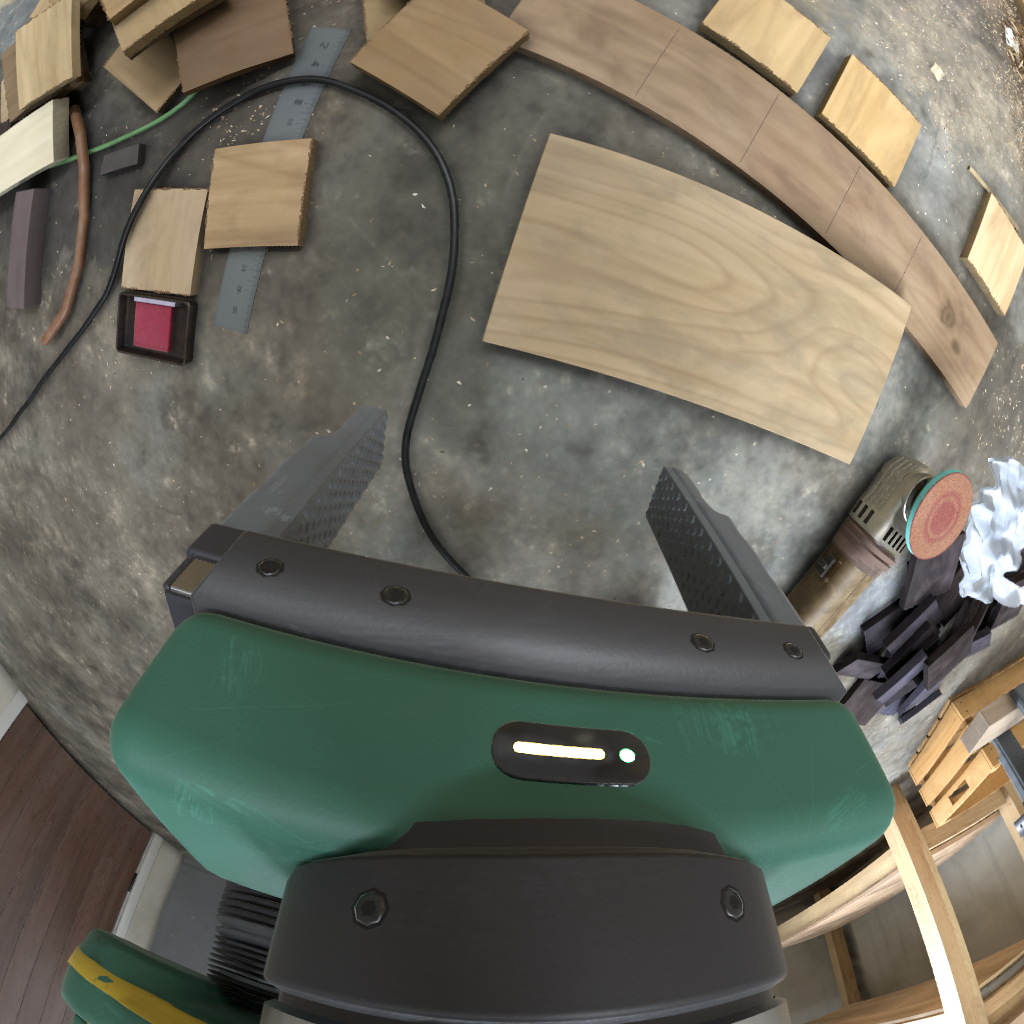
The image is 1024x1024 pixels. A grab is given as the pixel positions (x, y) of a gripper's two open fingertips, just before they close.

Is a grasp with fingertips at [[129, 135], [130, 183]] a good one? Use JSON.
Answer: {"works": true}

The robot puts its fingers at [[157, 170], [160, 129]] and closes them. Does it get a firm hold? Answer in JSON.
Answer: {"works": false, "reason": "misses"}

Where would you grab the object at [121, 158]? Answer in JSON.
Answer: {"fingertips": [[122, 180], [127, 140]]}

